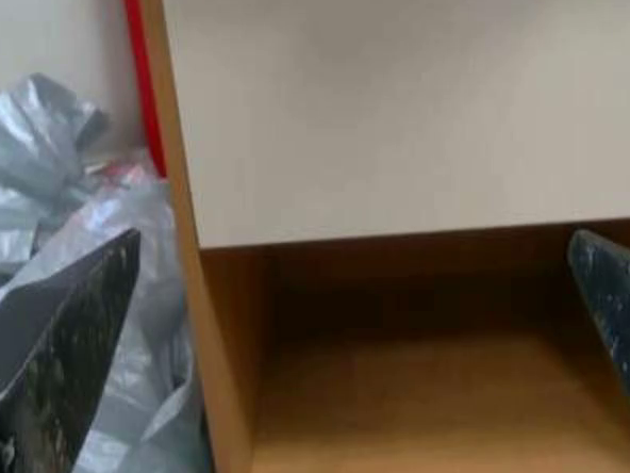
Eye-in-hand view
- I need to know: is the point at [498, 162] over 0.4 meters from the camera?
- no
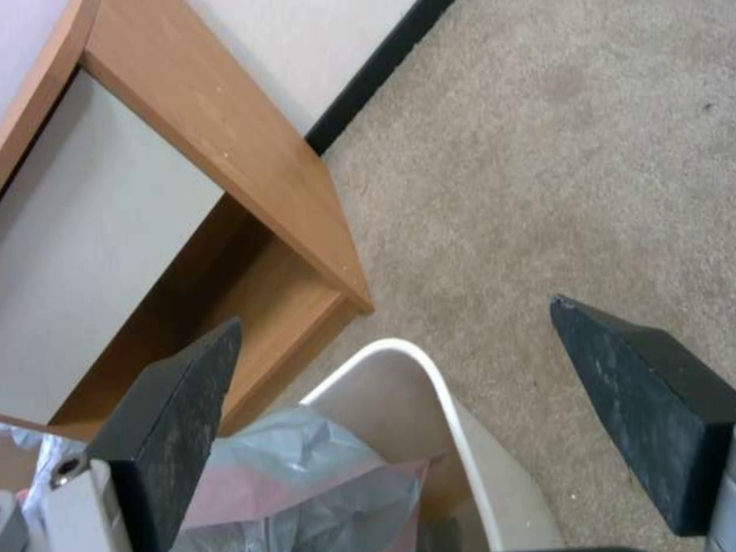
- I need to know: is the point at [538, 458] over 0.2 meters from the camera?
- yes
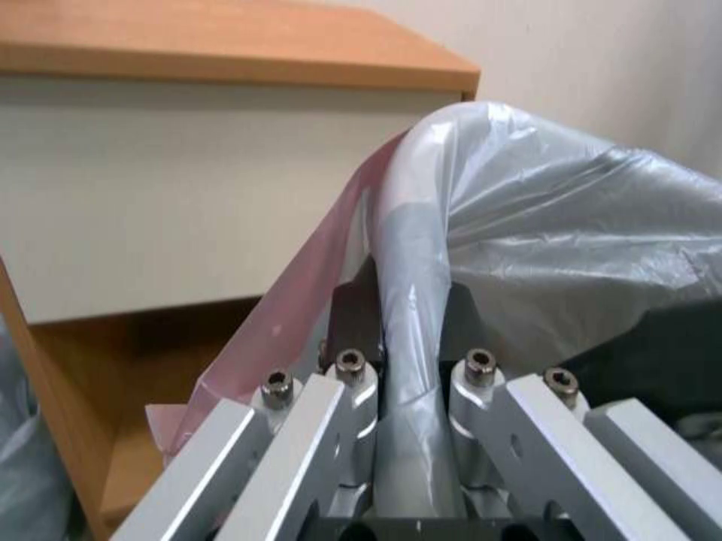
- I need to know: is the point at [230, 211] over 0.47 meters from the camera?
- no
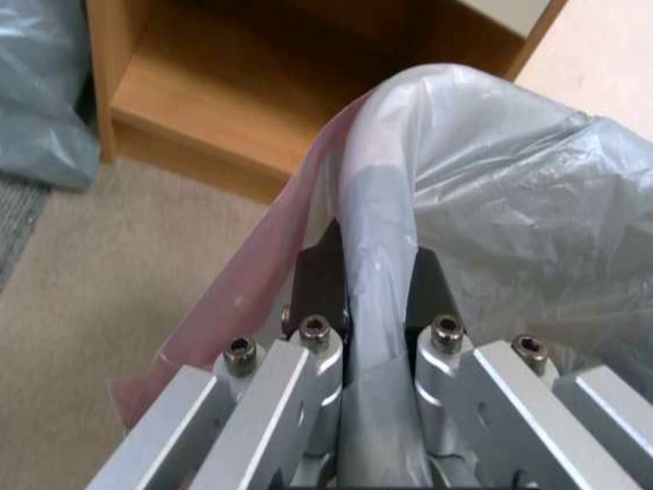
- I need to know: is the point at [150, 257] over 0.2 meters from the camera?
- yes
